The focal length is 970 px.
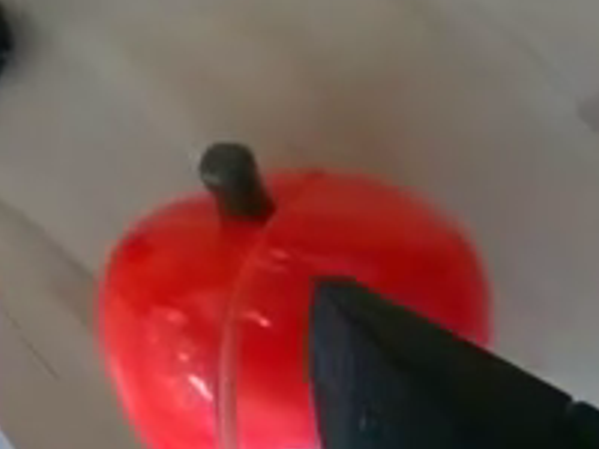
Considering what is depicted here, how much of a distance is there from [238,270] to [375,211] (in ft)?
0.072

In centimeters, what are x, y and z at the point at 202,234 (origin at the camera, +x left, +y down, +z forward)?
(1.5, 0.2, 14.6)

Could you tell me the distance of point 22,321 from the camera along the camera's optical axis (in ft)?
0.619

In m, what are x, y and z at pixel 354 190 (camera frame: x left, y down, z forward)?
(-0.007, -0.005, 0.150)

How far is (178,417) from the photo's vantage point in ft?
0.473

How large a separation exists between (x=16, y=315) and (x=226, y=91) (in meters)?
0.061

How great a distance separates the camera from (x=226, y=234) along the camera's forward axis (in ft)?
0.474

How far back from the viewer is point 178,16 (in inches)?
6.99

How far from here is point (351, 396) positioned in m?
0.097

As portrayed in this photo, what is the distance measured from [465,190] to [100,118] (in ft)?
0.220

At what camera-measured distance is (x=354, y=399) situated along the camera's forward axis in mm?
96

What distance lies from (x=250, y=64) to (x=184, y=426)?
2.69 inches

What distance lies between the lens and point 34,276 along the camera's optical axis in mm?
187

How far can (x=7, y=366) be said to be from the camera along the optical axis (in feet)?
0.624

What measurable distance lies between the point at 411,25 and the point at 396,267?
5.4cm

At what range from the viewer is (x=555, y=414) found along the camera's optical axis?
0.263ft

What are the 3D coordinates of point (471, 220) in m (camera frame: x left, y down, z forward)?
(-0.028, -0.001, 0.180)

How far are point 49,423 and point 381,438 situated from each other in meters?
0.116
